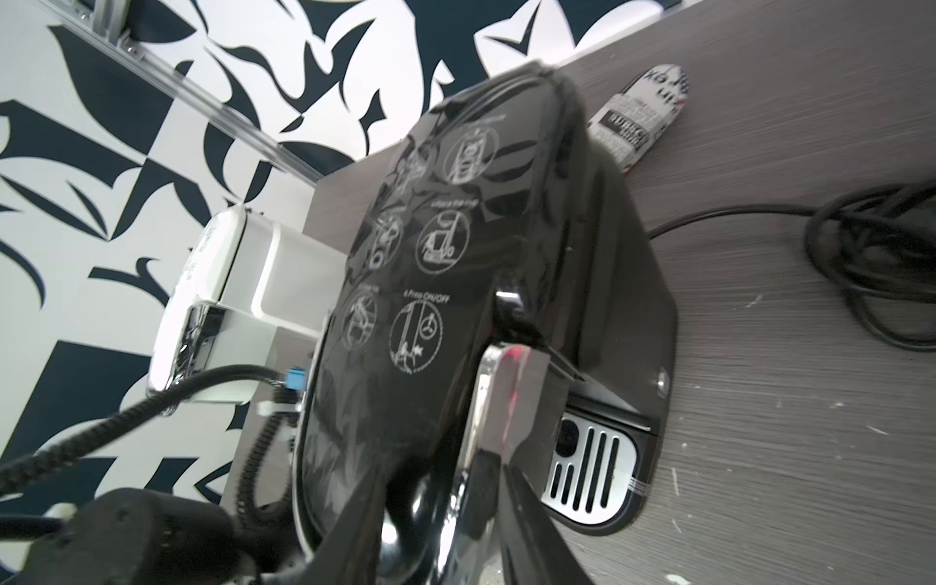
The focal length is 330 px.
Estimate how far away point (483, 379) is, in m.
0.087
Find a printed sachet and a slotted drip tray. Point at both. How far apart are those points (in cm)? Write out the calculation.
Printed sachet: at (643, 116), depth ≈ 28.6 cm
Slotted drip tray: at (588, 471), depth ≈ 25.2 cm
Difference in the image plane ≈ 28.0 cm
Depth difference = 28.6 - 25.2 = 3.4 cm
Total distance = sqrt(difference in the image plane^2 + depth difference^2) = sqrt(28.0^2 + 3.4^2) = 28.2 cm
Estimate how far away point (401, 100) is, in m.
0.592
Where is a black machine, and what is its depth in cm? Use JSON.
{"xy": [431, 303], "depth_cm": 11.1}
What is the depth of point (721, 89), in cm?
28.8
